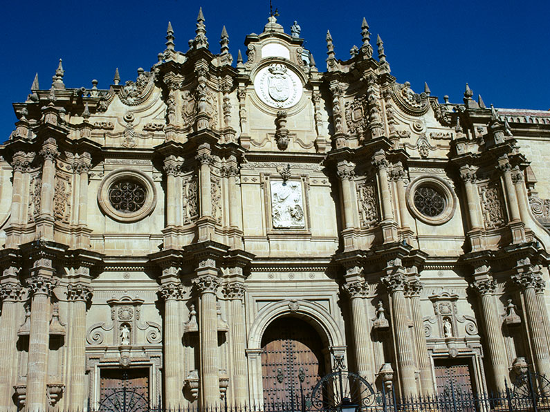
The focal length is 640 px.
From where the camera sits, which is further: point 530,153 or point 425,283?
point 530,153

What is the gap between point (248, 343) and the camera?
20.8 m

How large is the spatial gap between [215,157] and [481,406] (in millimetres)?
12137

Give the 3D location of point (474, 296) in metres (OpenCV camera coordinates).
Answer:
(7.13, 3.22, 22.90)

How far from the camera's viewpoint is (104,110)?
74.6 ft

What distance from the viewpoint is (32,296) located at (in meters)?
18.8

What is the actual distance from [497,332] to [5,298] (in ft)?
52.5

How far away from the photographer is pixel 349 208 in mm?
22613

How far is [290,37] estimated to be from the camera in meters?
25.2

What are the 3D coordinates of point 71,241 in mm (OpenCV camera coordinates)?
(-6520, 1142, 20657)

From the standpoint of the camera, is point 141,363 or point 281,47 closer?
point 141,363

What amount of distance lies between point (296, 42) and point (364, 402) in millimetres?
13818

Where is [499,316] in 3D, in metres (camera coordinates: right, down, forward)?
(7.75, 3.84, 22.21)

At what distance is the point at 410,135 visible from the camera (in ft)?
81.5

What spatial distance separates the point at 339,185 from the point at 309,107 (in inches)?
137

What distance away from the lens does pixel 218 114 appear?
2335 cm

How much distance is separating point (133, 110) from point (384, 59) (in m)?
9.88

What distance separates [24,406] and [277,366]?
25.9 ft

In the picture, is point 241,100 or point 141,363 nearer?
point 141,363

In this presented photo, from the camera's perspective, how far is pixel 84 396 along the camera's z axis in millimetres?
19215

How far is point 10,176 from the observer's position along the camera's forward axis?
849 inches
